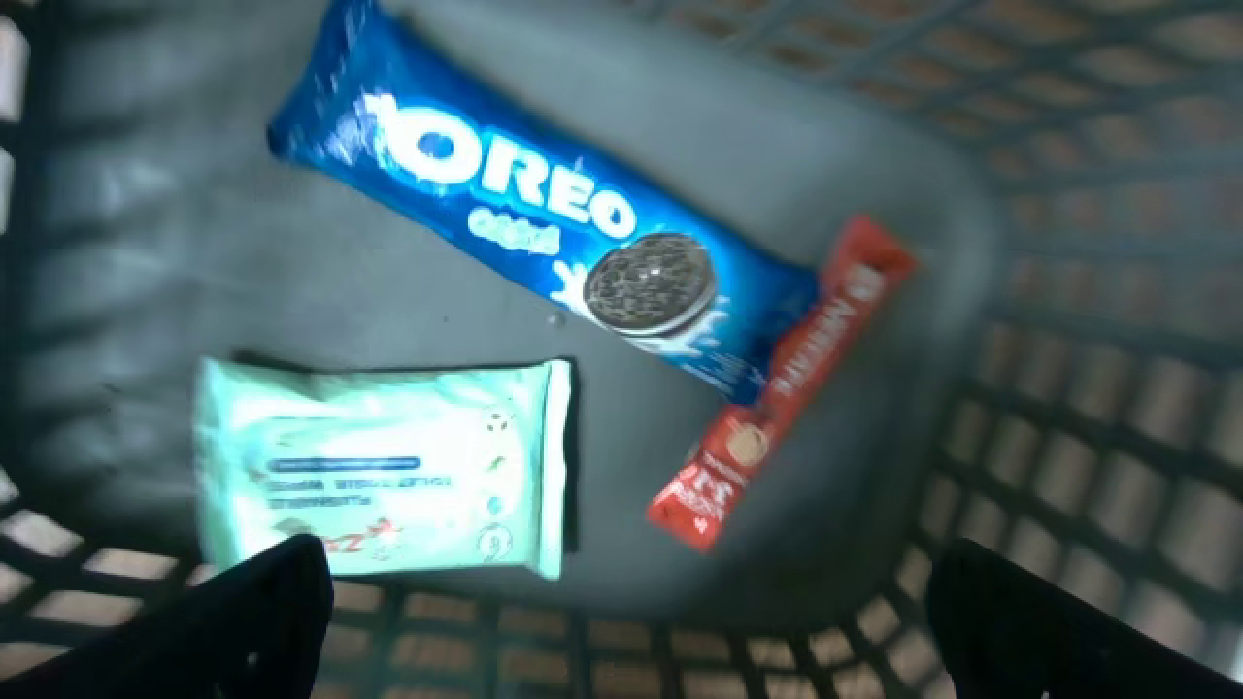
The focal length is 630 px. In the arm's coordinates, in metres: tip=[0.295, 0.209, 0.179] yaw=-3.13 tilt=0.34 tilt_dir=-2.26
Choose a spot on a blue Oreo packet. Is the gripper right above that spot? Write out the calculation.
Blue Oreo packet: at (391, 119)
Spot straight below the gripper: (533, 355)
Offset right in the picture ≈ -0.045 m
Offset up in the picture ≈ 0.085 m
Picture right, in the arm's axes = (cos(yaw), sin(yaw)) = (cos(-3.13), sin(-3.13)) = (-1.000, -0.012)
Picture up, in the arm's axes = (-sin(yaw), cos(yaw)) = (0.012, -1.000)
Move = offset right × picture right + offset up × picture up = -0.045 × (-1.000, -0.012) + 0.085 × (0.012, -1.000) = (0.046, -0.084) m
Target = tip + move = (0.295, 0.209) + (0.046, -0.084) = (0.341, 0.125) m
Length of the move = √(0.046² + (-0.084)²) = 0.096 m
Lined up (within 0.02 m)? 0.096 ≥ 0.02, so no
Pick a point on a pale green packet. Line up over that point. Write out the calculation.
Pale green packet: at (403, 465)
Spot straight below the gripper: (533, 355)
Offset right in the picture ≈ -0.049 m
Offset up in the picture ≈ -0.033 m
Picture right, in the arm's axes = (cos(yaw), sin(yaw)) = (cos(-3.13), sin(-3.13)) = (-1.000, -0.012)
Picture up, in the arm's axes = (-sin(yaw), cos(yaw)) = (0.012, -1.000)
Move = offset right × picture right + offset up × picture up = -0.049 × (-1.000, -0.012) + (-0.033) × (0.012, -1.000) = (0.049, 0.034) m
Target = tip + move = (0.295, 0.209) + (0.049, 0.034) = (0.344, 0.243) m
Length of the move = √(0.049² + 0.034²) = 0.060 m
Already lined up (within 0.02 m)? 0.060 ≥ 0.02, so no
